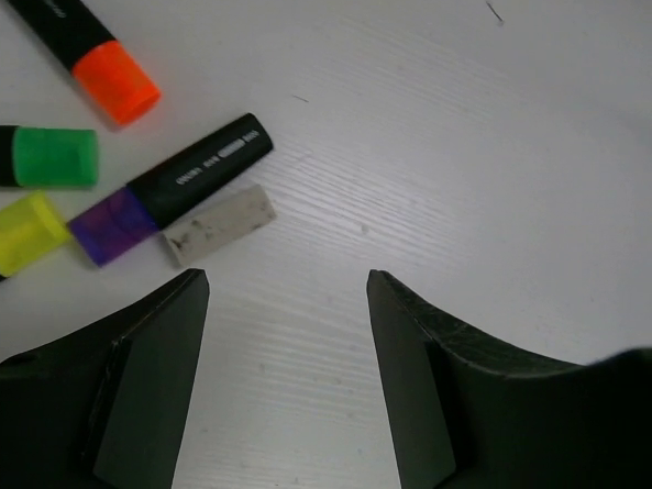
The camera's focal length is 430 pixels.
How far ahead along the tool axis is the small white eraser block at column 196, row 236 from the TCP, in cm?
4.9 cm

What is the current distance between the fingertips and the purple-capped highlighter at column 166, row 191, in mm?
87 mm

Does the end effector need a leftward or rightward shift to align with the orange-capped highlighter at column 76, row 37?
left

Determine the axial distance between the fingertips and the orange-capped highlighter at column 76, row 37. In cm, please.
11.3 cm

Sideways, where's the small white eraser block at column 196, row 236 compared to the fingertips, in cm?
left 4.6 cm

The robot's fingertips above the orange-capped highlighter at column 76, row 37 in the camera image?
no

